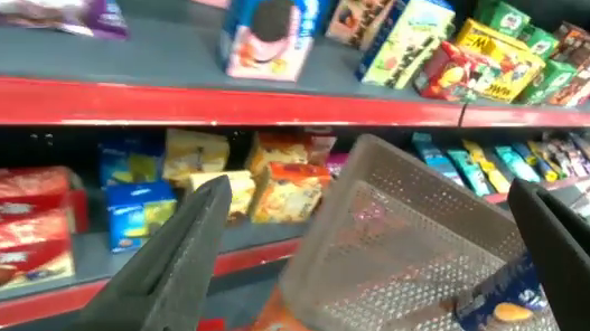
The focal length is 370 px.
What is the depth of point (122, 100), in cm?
36.6
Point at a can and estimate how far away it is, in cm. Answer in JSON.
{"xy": [506, 300], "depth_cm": 46.4}
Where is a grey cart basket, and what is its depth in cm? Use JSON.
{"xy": [406, 240], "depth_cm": 59.3}
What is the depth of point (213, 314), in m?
1.033
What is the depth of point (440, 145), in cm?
128.3
